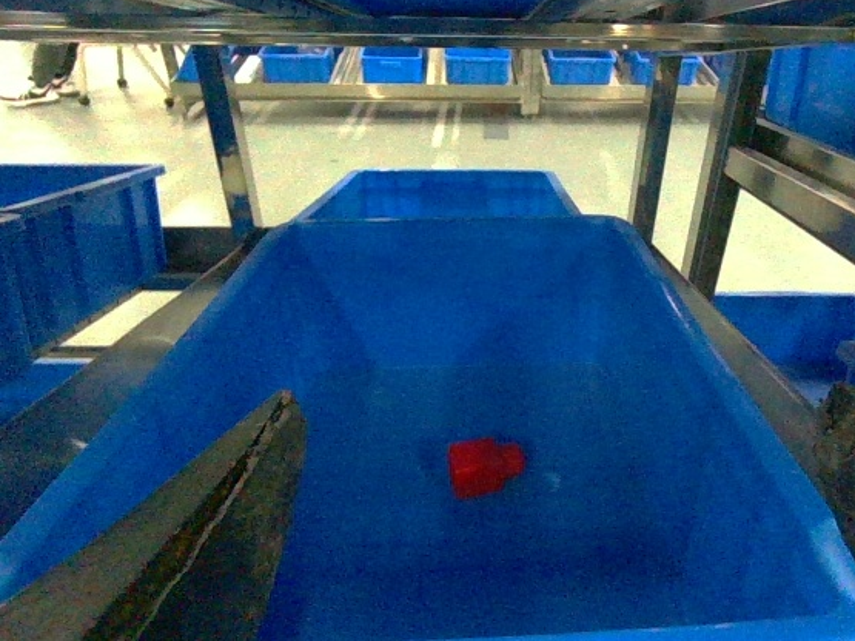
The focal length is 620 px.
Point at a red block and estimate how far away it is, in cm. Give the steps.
Pixel: (489, 467)
Opposite edges: (484, 437), (491, 494)
Span in pixels = √((491 - 484)² + (494 - 437)²) = 57 px
Real span ≈ 4.4 cm
Distance from the camera = focal length · real span / span in pixels = 620 · 4.4 / 57 = 47.9 cm
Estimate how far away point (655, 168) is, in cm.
101.0
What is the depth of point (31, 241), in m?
0.708
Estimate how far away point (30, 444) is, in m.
0.511
